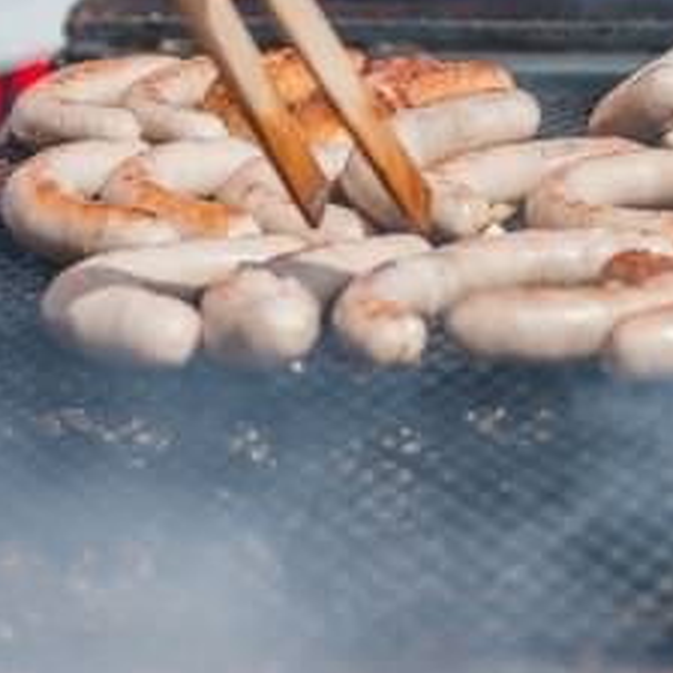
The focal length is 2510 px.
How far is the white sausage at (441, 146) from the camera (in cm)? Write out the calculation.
Edge pixels: (341, 193), (538, 105)
Physical size ≈ 22.5 cm
Size in the image = sqrt((538 - 341)^2 + (193 - 105)^2) = 216 px
Depth = focal length * physical size / size in the image = 2510 * 22.5 / 216 = 261.5 cm
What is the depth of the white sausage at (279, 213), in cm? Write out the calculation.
Edge pixels: (242, 168), (362, 237)
Physical size ≈ 13.4 cm
Size in the image = sqrt((362 - 242)^2 + (237 - 168)^2) = 138 px
Depth = focal length * physical size / size in the image = 2510 * 13.4 / 138 = 243.7 cm
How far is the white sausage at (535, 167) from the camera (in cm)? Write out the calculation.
Edge pixels: (451, 188), (640, 144)
Physical size ≈ 19.6 cm
Size in the image = sqrt((640 - 451)^2 + (188 - 144)^2) = 194 px
Depth = focal length * physical size / size in the image = 2510 * 19.6 / 194 = 253.6 cm
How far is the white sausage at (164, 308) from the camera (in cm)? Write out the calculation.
Edge pixels: (54, 278), (301, 247)
Physical size ≈ 21.5 cm
Size in the image = sqrt((301 - 54)^2 + (278 - 247)^2) = 249 px
Depth = focal length * physical size / size in the image = 2510 * 21.5 / 249 = 216.7 cm
